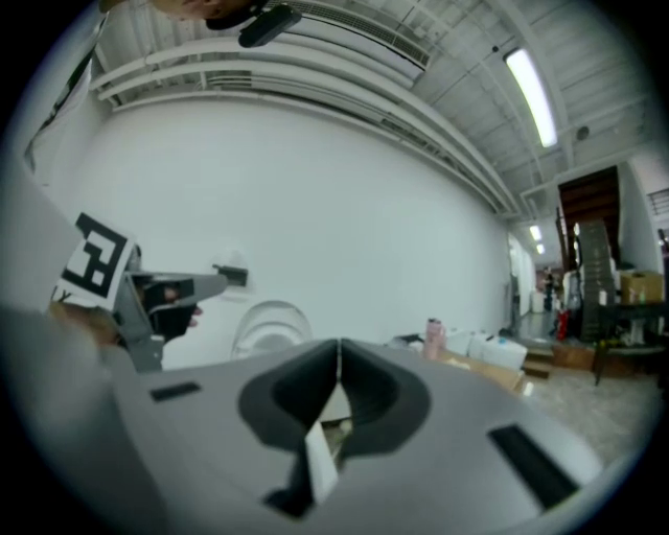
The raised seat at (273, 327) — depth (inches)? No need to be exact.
It's about 25 inches away.
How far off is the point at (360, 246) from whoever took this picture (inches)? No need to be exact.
The depth is 42 inches.
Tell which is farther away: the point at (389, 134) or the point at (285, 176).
The point at (389, 134) is farther.
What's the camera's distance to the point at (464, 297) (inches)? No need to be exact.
58 inches, roughly.
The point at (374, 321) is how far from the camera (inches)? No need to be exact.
40 inches from the camera.
